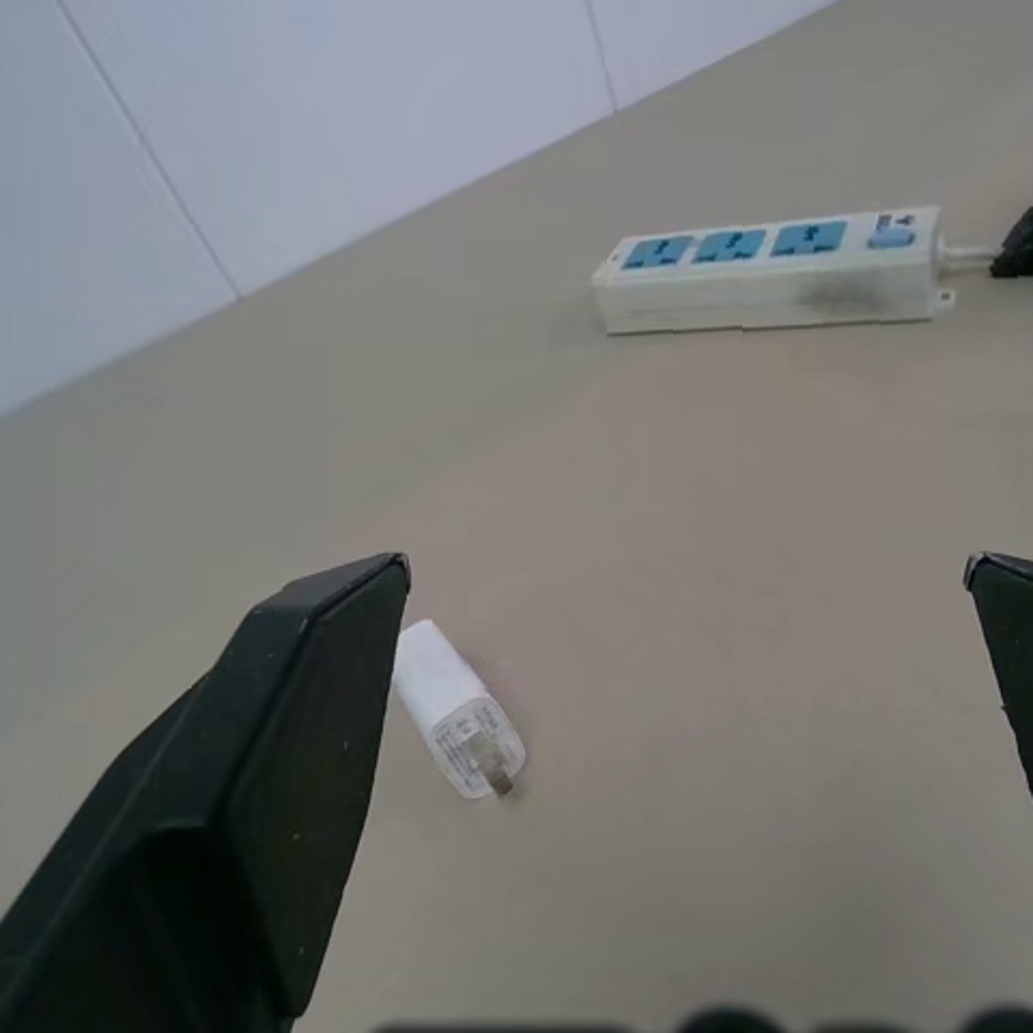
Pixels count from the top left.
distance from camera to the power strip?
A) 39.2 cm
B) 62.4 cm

A) 39.2 cm

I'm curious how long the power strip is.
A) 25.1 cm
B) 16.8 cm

B) 16.8 cm

